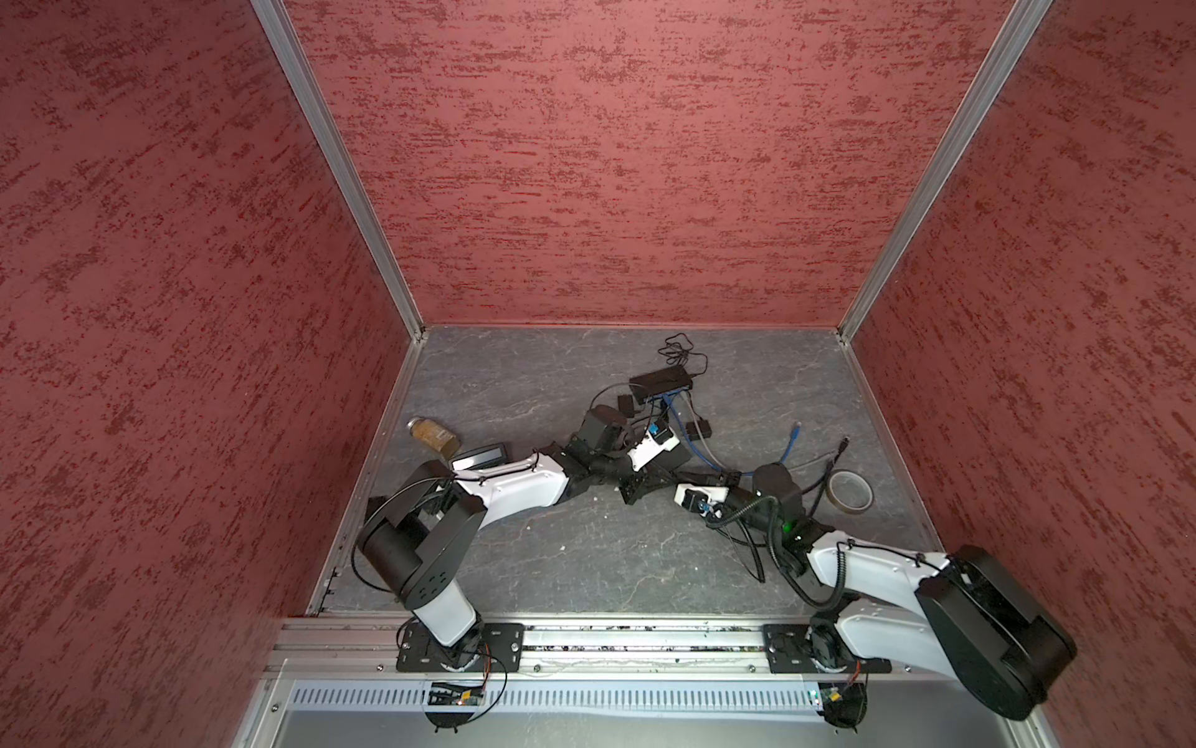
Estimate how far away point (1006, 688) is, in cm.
40.7
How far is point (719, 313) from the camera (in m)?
1.246
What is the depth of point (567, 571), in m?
0.835
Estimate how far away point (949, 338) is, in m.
0.908
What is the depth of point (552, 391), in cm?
110.2
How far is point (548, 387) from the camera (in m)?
1.111
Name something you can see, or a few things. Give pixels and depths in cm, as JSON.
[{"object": "black power adapter with cable", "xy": [677, 348], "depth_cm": 119.2}, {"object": "glass jar with brown contents", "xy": [440, 440], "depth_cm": 95.5}]
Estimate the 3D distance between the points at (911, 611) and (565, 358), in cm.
86.1
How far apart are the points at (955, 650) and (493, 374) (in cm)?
97.6
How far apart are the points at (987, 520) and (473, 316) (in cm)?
122.0
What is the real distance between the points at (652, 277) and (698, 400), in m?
0.327
